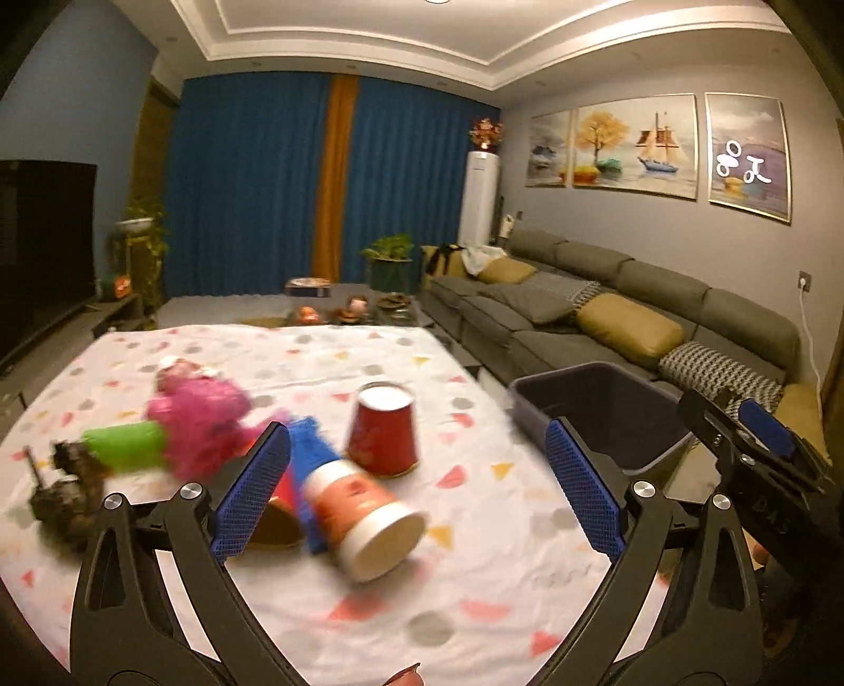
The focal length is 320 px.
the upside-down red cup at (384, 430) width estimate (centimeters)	6.3
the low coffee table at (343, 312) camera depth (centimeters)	140.3
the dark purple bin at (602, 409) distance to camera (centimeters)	48.5
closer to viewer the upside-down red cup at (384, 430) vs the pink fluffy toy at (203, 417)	pink fluffy toy
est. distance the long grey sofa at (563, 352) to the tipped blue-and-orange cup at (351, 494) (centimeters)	142.5
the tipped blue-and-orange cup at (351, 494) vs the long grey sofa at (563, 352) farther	long grey sofa
